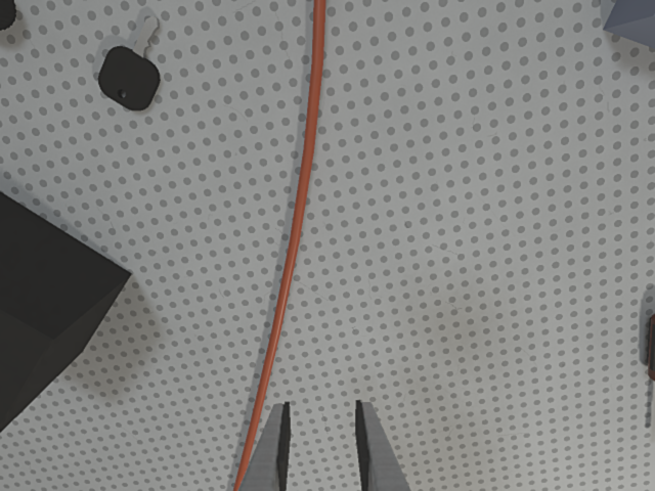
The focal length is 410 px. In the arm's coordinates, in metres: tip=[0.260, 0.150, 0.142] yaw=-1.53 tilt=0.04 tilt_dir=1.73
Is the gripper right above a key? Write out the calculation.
Key: at (131, 72)
Going straight down, the gripper lands at: (328, 280)
Error right in the image: about -0.093 m
Error up in the image: about 0.110 m
Image right, in the arm's axes = (cos(yaw), sin(yaw)) = (cos(-1.53), sin(-1.53)) = (0.041, -0.999)
Image up, in the arm's axes = (-sin(yaw), cos(yaw)) = (0.999, 0.041)
Move = error right * image right + error up * image up = -0.093 * (0.041, -0.999) + 0.110 * (0.999, 0.041) = (0.106, 0.097) m
Target = tip + move = (0.260, 0.150) + (0.106, 0.097) = (0.366, 0.247) m
Length of the move = sqrt(0.106^2 + 0.097^2) = 0.144 m
Lined up (within 0.02 m)? 0.144 >= 0.02, so no
